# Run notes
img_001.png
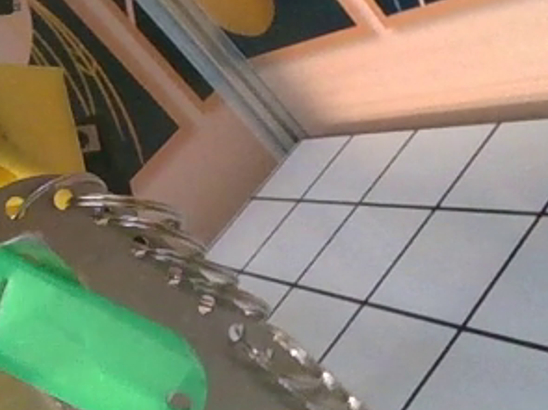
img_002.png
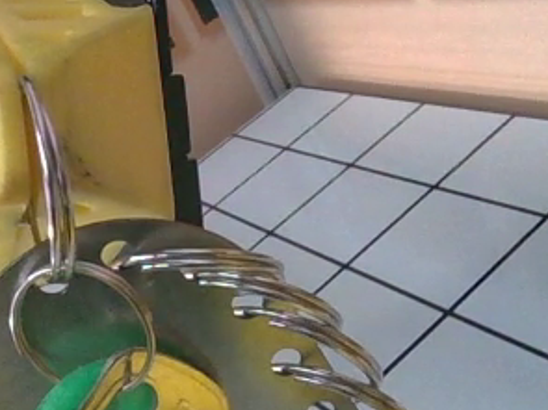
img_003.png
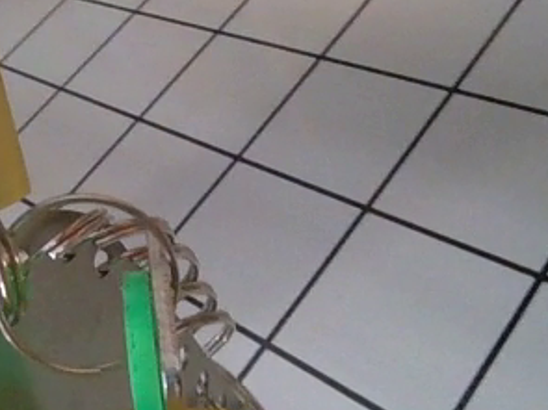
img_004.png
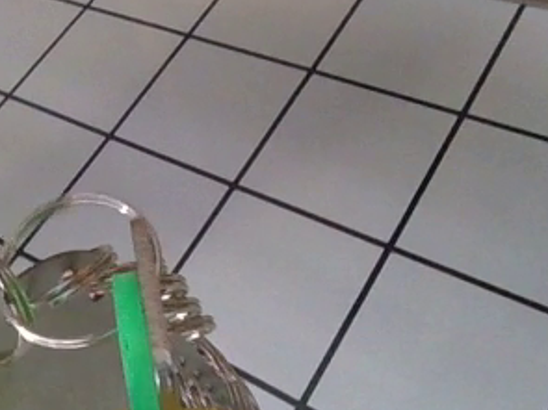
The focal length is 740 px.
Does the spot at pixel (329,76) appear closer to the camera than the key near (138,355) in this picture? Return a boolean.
false

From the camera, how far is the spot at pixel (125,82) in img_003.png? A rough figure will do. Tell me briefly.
58 cm.

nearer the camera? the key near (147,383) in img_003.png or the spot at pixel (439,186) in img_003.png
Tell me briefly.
That would be the key near (147,383) in img_003.png.

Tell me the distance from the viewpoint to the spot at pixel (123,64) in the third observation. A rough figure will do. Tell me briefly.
60 cm, roughly.

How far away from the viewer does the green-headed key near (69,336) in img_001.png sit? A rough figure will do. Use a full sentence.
The camera is 12 cm from the green-headed key near (69,336) in img_001.png.

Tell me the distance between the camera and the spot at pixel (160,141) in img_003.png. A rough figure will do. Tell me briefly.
53 cm or so.

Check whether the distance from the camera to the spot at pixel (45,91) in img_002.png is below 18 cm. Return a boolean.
true

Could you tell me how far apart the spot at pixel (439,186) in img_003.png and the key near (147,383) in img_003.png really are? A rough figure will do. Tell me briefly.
Straight line: 38 cm.

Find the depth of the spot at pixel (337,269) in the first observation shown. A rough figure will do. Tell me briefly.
64 cm from the camera.

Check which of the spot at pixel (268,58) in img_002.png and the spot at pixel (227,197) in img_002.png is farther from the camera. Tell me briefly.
The spot at pixel (268,58) in img_002.png, it's more distant.

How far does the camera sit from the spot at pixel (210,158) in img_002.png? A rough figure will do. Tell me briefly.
Roughly 82 cm.

